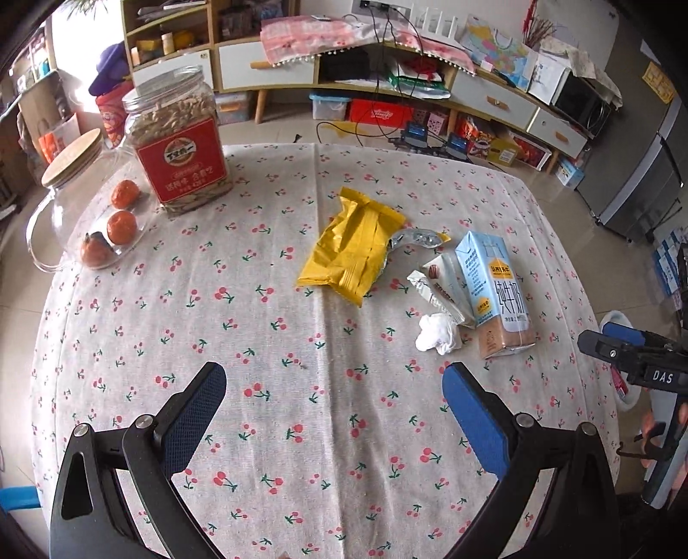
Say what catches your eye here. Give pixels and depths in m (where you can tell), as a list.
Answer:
- light-blue milk carton (499,292): 0.202 m
- yellow wrapper (352,249): 0.236 m
- crumpled white tissue (436,333): 0.202 m
- cherry-print tablecloth (266,344): 0.198 m
- wooden lid (73,159)
- nut snack packet (443,288)

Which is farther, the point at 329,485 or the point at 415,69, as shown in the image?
the point at 415,69

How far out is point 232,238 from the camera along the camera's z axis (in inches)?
9.58

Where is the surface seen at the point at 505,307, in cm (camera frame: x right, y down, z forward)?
(14.7, 1.5, 19.6)

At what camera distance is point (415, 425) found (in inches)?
7.13

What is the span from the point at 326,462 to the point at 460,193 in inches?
13.87

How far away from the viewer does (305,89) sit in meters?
0.979

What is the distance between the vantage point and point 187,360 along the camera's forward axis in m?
0.183

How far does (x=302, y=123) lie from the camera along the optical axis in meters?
0.973

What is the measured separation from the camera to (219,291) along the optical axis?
21.5 centimetres

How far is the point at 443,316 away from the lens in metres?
0.208

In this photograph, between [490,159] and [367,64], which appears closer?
[367,64]

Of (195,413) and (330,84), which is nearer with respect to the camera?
(195,413)

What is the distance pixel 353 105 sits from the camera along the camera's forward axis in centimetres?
91.8

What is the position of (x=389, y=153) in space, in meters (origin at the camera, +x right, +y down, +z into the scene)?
(0.077, -0.201, 0.343)

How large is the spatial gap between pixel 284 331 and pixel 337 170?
0.709ft

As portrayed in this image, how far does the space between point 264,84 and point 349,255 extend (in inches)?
38.88

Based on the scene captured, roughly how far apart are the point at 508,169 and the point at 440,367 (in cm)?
132.8
